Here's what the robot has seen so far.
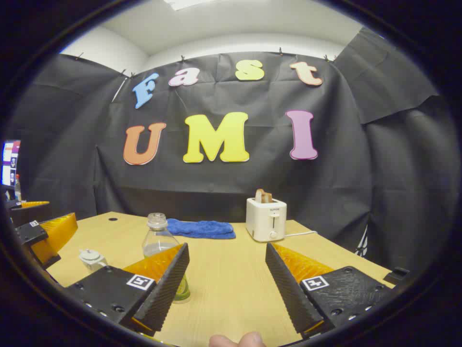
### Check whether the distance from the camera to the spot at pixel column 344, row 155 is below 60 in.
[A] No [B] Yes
[B] Yes

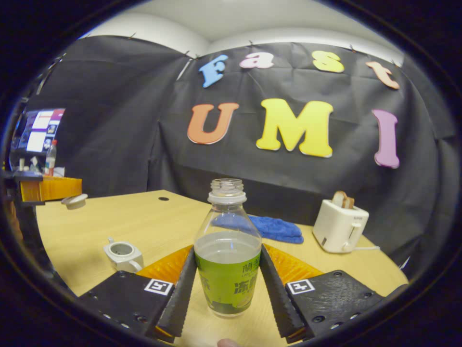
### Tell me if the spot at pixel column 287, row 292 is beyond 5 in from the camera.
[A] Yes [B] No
[B] No

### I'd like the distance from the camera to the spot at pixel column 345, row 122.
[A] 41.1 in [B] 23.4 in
[B] 23.4 in

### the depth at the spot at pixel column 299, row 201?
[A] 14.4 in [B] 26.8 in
[B] 26.8 in

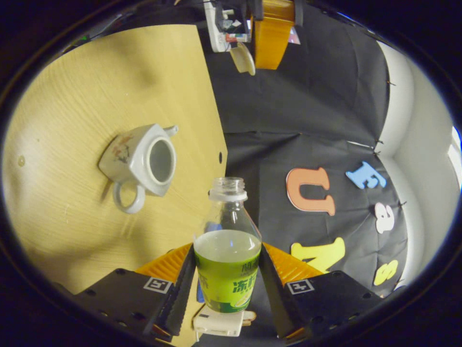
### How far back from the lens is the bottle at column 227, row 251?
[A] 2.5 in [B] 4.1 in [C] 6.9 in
[B] 4.1 in

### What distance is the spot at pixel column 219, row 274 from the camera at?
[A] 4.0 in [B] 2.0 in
[A] 4.0 in

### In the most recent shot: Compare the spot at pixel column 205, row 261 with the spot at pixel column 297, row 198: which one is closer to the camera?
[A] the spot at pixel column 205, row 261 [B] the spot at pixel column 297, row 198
[A] the spot at pixel column 205, row 261

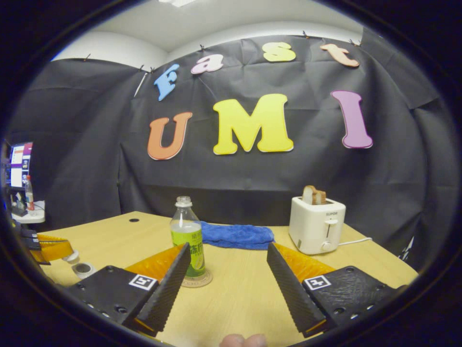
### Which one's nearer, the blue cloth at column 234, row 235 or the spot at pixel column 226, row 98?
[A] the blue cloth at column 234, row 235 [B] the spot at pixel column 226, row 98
[A] the blue cloth at column 234, row 235

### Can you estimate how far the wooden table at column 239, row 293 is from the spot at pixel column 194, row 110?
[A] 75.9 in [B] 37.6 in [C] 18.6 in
[B] 37.6 in

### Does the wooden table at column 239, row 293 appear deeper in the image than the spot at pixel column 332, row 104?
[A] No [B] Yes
[A] No

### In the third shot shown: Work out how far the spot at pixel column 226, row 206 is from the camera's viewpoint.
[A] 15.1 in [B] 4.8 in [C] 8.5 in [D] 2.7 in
[B] 4.8 in

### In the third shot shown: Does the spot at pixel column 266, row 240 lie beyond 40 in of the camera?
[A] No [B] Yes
[A] No

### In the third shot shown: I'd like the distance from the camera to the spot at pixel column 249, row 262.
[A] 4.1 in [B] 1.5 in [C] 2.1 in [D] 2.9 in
[A] 4.1 in

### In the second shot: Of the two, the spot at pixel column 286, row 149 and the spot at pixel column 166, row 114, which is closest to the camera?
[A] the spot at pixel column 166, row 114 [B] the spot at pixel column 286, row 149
[B] the spot at pixel column 286, row 149

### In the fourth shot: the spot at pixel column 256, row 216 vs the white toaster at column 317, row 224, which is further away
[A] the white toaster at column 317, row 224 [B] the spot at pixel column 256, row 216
[B] the spot at pixel column 256, row 216

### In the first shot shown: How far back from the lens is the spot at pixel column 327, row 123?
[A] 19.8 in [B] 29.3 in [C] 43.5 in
[B] 29.3 in

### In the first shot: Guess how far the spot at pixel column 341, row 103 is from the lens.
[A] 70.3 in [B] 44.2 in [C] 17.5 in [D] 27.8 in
[D] 27.8 in

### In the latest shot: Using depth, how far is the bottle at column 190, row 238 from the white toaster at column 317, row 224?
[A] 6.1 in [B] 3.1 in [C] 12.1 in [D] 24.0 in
[C] 12.1 in

